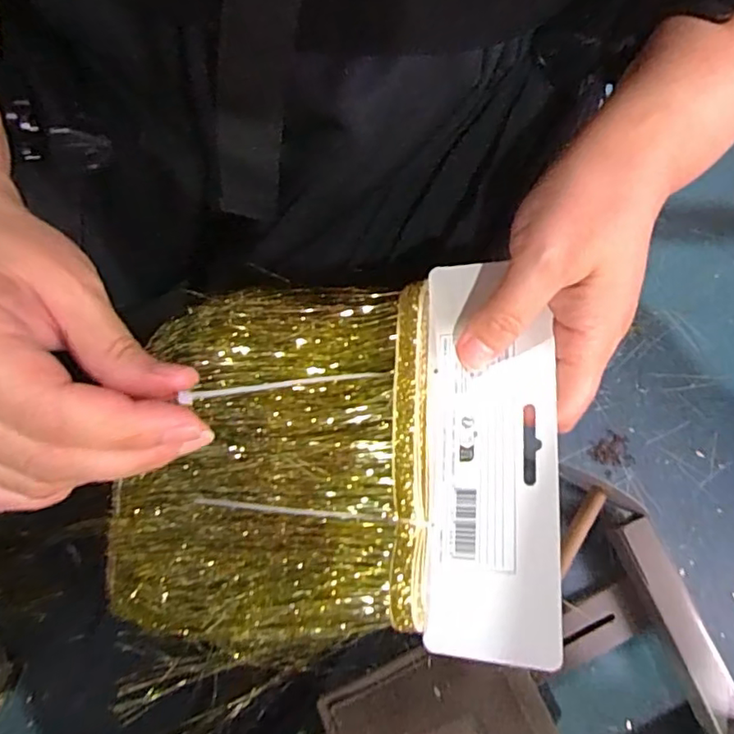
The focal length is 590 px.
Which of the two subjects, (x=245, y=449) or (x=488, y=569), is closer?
(x=488, y=569)

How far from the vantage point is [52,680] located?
2.709 feet

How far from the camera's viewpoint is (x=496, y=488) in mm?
241

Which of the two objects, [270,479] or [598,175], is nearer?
[598,175]

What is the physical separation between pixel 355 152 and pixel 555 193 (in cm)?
9.9

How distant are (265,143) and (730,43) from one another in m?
0.197

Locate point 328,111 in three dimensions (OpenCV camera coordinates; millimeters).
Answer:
(-17, -115, 263)

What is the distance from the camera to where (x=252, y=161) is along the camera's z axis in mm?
295

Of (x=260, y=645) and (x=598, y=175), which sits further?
(x=260, y=645)

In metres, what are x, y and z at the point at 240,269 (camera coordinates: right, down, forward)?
(-0.074, -0.057, 0.343)

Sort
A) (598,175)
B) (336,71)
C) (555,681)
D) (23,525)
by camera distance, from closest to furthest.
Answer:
(598,175) < (336,71) < (23,525) < (555,681)

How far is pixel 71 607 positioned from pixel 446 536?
80.8cm

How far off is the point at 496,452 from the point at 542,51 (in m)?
0.193

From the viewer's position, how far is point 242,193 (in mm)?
318

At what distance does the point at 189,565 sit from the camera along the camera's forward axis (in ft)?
0.913

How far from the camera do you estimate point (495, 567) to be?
0.233 metres

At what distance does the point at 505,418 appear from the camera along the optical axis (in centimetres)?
24.7

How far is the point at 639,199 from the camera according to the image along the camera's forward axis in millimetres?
228

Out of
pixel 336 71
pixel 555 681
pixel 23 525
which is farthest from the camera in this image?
pixel 555 681

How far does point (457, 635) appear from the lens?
0.765 feet

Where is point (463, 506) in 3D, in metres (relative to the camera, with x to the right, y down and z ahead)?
(0.040, 0.058, 0.245)

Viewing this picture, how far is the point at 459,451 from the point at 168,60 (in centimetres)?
22.0

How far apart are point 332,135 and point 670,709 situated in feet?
2.923
